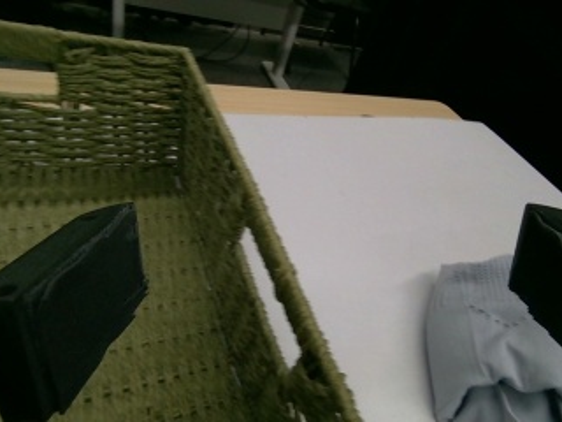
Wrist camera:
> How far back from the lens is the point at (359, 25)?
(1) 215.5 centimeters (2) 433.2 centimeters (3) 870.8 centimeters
1
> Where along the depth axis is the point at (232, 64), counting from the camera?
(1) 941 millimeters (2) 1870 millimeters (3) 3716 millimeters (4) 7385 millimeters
2
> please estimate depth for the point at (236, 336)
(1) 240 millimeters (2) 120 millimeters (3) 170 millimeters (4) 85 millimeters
1
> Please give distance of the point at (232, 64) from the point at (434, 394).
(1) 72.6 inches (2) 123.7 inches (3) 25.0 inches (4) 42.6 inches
1
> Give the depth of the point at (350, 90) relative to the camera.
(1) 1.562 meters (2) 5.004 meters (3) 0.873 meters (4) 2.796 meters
1
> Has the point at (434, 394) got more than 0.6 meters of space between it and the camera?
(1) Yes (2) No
2
